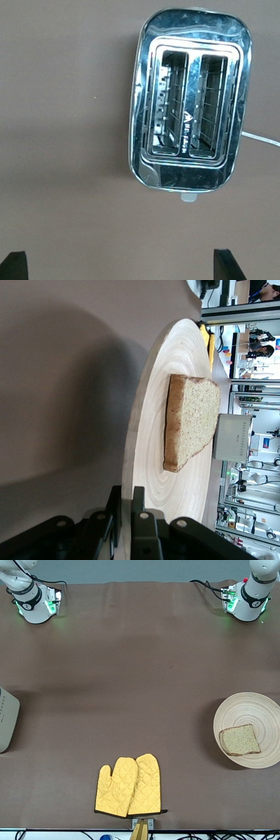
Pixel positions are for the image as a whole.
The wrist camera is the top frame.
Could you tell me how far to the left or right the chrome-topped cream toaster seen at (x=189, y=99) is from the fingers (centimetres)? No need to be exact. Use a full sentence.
In the left-right direction, the chrome-topped cream toaster seen at (x=189, y=99) is displaced from the claw by 8 cm to the right.
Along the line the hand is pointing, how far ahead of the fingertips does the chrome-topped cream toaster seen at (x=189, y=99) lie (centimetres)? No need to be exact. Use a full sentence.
The fingertips would come level with the chrome-topped cream toaster seen at (x=189, y=99) after a forward move of 27 cm.
